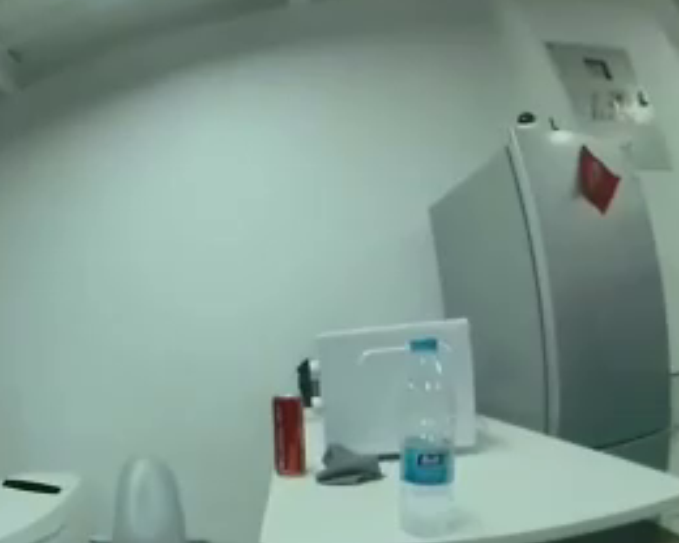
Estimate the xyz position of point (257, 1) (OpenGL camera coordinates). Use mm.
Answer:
(-315, 1473, -2006)

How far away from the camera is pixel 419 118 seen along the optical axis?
1880mm

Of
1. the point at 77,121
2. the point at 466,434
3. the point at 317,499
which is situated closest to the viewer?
the point at 317,499

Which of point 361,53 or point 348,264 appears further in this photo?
point 361,53

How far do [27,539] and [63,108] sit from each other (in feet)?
7.081

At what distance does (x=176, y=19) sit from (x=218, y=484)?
240.6cm

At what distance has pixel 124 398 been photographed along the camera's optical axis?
148.3 centimetres

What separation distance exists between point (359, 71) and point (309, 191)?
66.8cm

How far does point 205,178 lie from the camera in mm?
1733

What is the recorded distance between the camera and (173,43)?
1.909 metres

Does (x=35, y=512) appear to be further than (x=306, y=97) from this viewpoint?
No

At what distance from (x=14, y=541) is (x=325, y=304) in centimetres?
144.5

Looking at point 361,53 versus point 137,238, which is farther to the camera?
point 361,53

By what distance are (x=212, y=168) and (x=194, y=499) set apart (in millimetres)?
1493

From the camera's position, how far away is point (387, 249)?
5.668 ft

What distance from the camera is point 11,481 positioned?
1033 millimetres

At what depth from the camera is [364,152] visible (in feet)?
5.971

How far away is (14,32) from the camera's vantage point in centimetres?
159.4

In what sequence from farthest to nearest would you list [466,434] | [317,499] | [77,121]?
[77,121] → [466,434] → [317,499]

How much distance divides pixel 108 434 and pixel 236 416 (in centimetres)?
61.1

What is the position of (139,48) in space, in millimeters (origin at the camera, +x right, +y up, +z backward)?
(-963, 1286, -1891)

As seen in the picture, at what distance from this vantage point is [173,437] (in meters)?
1.474

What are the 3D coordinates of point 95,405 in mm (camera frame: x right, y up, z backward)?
(-1057, -604, -1457)
